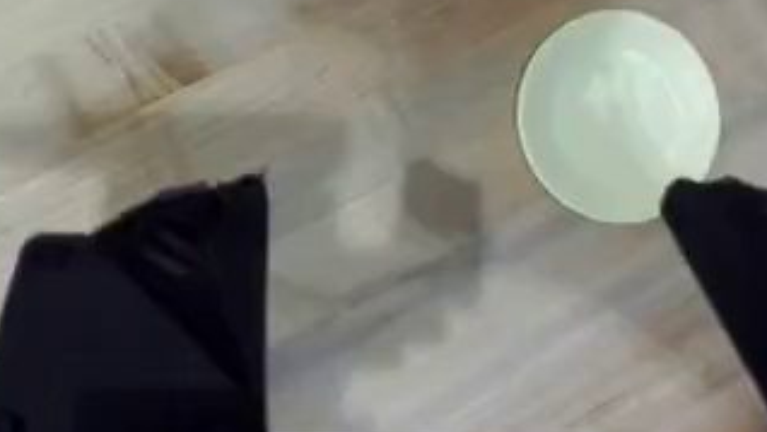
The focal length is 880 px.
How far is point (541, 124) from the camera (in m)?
0.47
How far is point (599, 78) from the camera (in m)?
0.48
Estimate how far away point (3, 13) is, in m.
0.44
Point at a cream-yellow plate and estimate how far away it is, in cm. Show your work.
Position in the image: (616, 92)
Edges: (539, 180), (693, 49)
Span in the image = sqrt((693 - 539)**2 + (180 - 49)**2) = 202 px
Actual span ~ 11.4 cm
Distance = focal length * actual span / span in the image = 880 * 11.4 / 202 = 49.7 cm
